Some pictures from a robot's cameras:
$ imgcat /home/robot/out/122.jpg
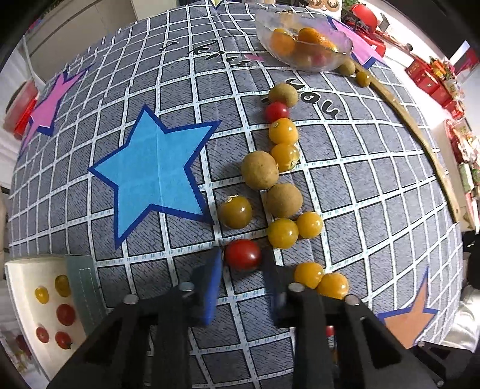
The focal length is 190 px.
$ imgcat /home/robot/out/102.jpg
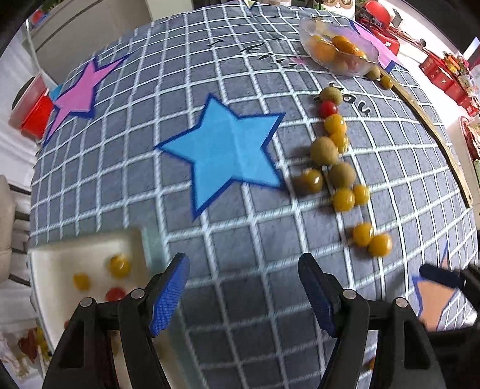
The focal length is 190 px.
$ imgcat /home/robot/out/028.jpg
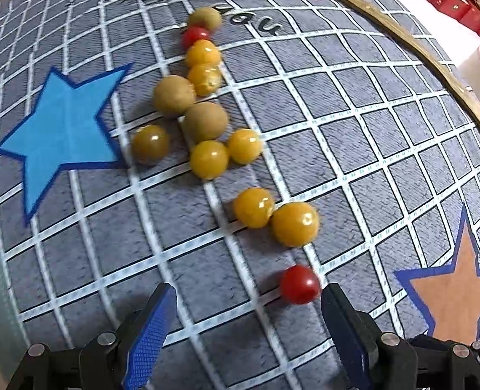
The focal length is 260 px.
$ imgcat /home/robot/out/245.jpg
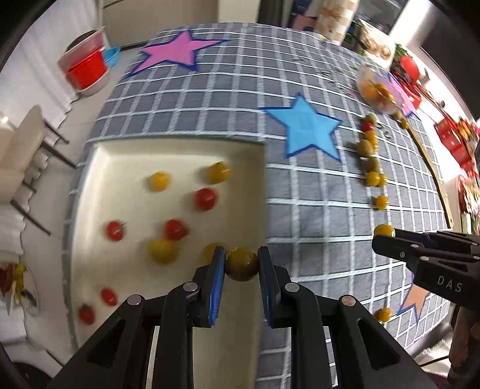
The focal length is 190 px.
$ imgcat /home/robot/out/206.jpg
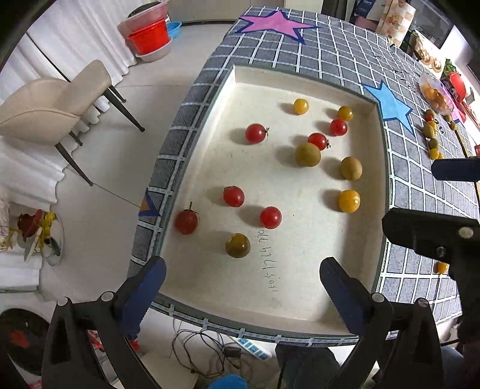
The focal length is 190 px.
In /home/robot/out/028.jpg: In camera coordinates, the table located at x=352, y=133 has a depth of sixteen centimetres.
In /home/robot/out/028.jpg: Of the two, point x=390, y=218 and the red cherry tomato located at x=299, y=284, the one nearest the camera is the red cherry tomato located at x=299, y=284.
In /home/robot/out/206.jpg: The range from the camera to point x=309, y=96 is twenty-two centimetres.
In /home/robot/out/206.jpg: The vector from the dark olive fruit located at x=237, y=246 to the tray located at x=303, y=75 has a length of twenty-two centimetres.
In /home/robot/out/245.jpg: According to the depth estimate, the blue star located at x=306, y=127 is twenty-three centimetres from the camera.
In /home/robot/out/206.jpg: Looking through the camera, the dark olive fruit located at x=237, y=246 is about sixteen centimetres away.
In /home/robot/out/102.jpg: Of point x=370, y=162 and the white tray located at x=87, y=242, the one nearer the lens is the white tray located at x=87, y=242.
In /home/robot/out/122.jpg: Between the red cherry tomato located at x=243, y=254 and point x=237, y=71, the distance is eighteen centimetres.
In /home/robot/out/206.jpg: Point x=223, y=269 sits seventeen centimetres from the camera.
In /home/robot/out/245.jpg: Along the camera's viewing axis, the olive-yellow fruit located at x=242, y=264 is ten centimetres out.
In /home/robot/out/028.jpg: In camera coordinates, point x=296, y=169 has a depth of fifteen centimetres.
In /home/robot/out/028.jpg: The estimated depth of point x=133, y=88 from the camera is sixteen centimetres.
